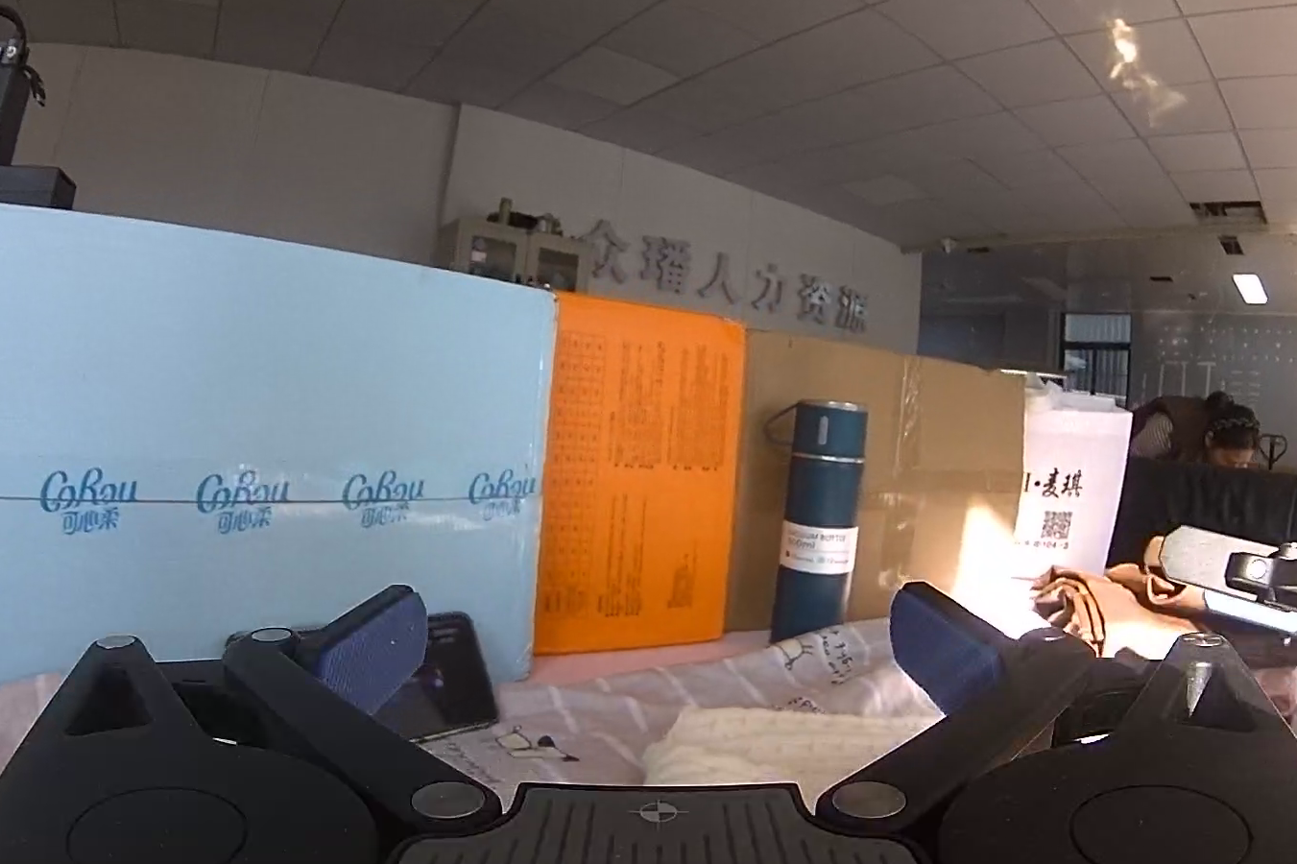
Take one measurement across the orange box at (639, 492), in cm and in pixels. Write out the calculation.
Real size ≈ 28.3 cm
Opposite edges: (628, 649), (653, 306)
Size in the image = √((653 - 628)² + (649 - 306)²) = 344 px
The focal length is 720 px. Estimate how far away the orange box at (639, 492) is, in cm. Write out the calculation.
Distance from the camera = focal length · real size / size in the image = 720 · 28.3 / 344 = 59.2 cm
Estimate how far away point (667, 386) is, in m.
0.58
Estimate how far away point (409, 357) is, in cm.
40.1
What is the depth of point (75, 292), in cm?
25.3
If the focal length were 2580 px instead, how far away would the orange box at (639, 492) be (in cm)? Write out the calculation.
Distance from the camera = focal length · real size / size in the image = 2580 · 28.3 / 344 = 212.2 cm
